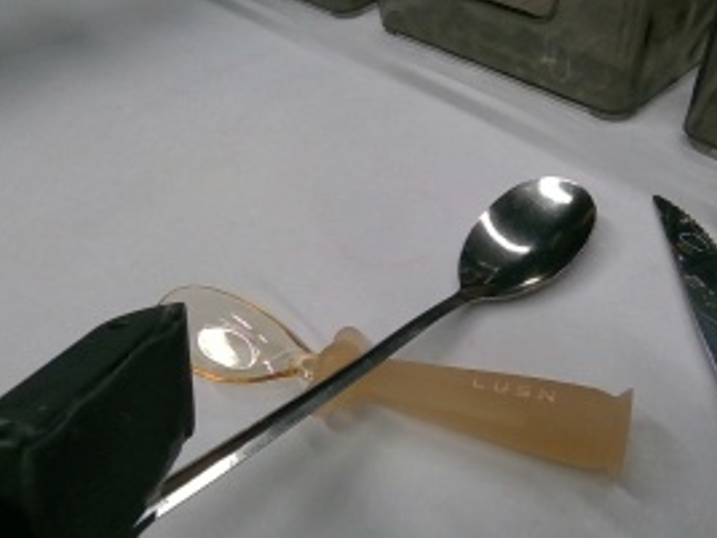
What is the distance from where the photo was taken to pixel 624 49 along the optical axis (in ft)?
0.658

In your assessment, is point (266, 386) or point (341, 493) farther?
point (266, 386)

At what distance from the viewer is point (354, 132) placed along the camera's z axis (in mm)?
245

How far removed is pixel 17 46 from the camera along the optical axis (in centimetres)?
37.9

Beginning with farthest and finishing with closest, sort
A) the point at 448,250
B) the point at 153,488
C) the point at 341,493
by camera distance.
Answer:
the point at 448,250 > the point at 341,493 > the point at 153,488

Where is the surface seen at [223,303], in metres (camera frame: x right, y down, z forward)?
(-0.042, 0.011, 0.189)

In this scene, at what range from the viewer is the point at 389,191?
214mm

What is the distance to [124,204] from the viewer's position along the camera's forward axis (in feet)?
0.784

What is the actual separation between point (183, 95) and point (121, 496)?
0.852 feet

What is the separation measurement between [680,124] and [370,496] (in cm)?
17.7

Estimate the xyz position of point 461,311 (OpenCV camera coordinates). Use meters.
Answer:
(0.030, 0.013, 0.169)

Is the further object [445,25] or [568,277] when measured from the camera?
[445,25]

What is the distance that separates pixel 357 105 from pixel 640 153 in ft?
0.396

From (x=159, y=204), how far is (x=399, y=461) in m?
0.147

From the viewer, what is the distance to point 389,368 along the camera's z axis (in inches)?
5.90

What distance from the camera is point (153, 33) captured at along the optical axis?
359 mm

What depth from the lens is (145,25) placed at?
0.370m
